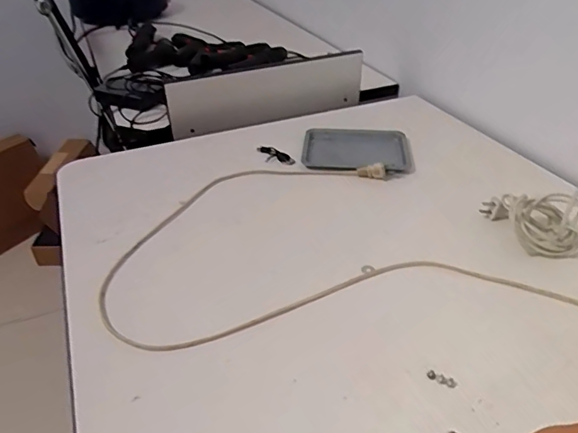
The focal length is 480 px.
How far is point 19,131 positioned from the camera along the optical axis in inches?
67.57

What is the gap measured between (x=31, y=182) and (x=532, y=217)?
4.574ft

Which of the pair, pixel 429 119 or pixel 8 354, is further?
pixel 8 354

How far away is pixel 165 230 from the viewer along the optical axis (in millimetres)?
622

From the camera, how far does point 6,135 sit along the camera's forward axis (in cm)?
174.2

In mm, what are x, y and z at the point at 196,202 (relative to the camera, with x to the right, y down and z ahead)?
(-129, -20, 673)

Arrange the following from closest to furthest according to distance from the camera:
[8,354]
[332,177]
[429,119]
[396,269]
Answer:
[396,269] < [332,177] < [429,119] < [8,354]

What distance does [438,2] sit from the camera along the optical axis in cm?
92.9

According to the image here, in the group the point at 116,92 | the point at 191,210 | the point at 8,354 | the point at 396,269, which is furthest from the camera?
the point at 8,354

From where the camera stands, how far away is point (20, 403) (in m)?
1.388

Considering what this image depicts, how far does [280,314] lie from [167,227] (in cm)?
20.9

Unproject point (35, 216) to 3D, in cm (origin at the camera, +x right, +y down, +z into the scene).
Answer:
(-81.3, 0.1, 154.6)

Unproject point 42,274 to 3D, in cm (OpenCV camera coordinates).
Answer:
(-83.5, 19.7, 163.4)

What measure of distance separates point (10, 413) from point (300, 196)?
121.5 cm

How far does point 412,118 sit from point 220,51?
483 millimetres

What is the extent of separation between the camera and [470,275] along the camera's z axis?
545 millimetres

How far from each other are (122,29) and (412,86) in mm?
857

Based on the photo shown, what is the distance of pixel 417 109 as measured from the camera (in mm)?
892

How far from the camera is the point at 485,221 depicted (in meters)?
0.633

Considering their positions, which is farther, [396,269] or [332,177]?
[332,177]

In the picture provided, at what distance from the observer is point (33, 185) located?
1.480 metres

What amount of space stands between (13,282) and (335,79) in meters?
1.317
